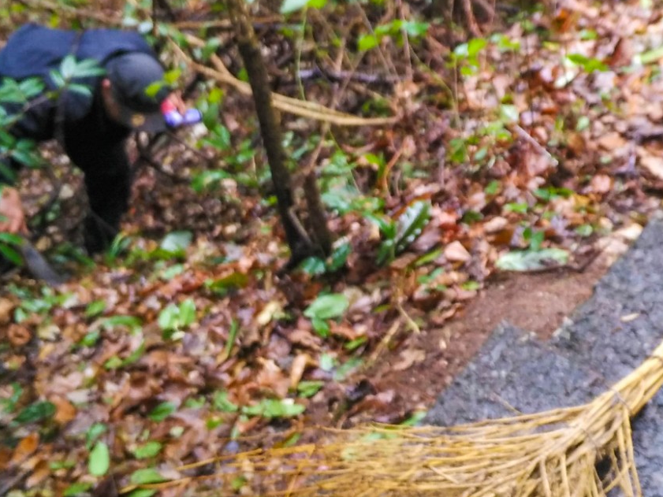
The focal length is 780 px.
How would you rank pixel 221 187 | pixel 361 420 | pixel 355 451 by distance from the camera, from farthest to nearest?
1. pixel 221 187
2. pixel 361 420
3. pixel 355 451

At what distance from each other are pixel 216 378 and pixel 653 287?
1.72 metres

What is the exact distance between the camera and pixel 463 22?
4.29 metres

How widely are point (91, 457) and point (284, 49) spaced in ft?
7.91

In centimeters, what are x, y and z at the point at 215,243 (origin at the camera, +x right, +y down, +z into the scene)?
(-57, -3, 414)

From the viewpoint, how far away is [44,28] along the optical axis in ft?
13.8

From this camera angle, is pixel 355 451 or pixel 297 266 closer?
pixel 355 451

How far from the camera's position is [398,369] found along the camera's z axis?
2.76 meters

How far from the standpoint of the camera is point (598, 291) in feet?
7.88

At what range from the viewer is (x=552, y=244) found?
2896 millimetres

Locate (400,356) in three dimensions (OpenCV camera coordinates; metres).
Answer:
(0.26, 0.38, 2.81)

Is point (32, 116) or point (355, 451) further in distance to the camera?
point (32, 116)

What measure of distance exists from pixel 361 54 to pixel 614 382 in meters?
2.55

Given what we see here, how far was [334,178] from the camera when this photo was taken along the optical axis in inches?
145

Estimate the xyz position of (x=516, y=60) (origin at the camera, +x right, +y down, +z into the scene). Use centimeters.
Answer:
(92, -94, 371)

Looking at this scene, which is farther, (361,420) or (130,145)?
(130,145)

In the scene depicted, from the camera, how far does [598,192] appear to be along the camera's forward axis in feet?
9.80

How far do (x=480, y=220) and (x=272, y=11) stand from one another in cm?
199

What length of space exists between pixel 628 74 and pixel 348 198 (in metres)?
1.44

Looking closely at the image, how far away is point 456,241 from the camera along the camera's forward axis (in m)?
3.09

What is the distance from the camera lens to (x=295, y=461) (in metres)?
2.34

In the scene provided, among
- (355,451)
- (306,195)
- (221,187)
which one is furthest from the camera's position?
(221,187)

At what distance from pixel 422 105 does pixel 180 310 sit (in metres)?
1.46
